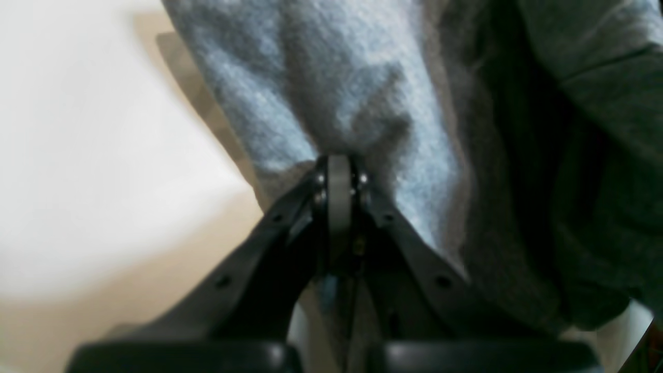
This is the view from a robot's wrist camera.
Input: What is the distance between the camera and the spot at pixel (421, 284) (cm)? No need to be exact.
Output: That's 6cm.
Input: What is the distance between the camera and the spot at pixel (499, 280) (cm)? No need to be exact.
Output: That's 14cm.
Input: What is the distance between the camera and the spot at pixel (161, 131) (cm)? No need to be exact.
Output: That's 12cm.
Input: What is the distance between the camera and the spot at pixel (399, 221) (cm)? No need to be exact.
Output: That's 8cm.
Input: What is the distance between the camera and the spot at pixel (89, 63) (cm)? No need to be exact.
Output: That's 11cm.
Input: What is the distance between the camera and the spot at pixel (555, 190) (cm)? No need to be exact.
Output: That's 15cm.
